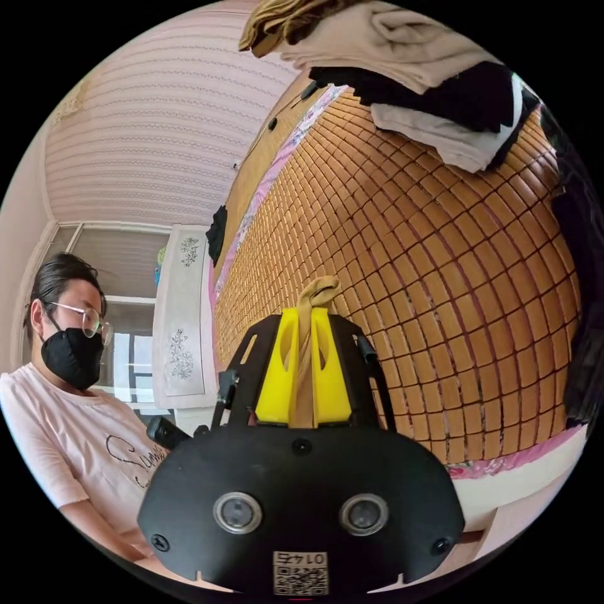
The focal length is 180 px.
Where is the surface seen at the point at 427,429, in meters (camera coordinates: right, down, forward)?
(0.165, 0.156, 0.162)

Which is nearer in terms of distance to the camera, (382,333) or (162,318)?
(382,333)

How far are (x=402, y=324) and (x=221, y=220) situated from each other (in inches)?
67.78

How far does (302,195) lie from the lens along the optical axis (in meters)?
0.433

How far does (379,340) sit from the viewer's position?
0.789 ft

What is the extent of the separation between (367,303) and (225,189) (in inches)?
77.99

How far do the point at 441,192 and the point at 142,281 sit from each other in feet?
9.991

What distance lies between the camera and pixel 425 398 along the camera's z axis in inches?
6.91

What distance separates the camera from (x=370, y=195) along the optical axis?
25.8 centimetres

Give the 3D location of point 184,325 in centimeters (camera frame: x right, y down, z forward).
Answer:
(-106.1, 15.3, 141.1)

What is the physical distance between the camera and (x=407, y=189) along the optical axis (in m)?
0.202

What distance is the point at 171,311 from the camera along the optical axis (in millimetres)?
1402

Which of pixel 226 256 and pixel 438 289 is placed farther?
pixel 226 256

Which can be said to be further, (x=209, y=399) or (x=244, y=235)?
(x=209, y=399)

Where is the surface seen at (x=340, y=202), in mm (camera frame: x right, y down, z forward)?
(80, -214, 317)

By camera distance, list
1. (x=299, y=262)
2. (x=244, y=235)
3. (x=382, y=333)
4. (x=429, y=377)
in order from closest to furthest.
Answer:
1. (x=429, y=377)
2. (x=382, y=333)
3. (x=299, y=262)
4. (x=244, y=235)

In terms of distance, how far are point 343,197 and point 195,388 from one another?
5.371 ft

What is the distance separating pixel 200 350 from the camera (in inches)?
55.11

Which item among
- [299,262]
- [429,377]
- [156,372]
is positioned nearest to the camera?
[429,377]

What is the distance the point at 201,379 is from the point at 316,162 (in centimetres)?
163.5

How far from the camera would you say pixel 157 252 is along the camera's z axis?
1.846 metres

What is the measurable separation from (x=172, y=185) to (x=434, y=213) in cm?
217.6

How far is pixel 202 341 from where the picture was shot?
4.716ft
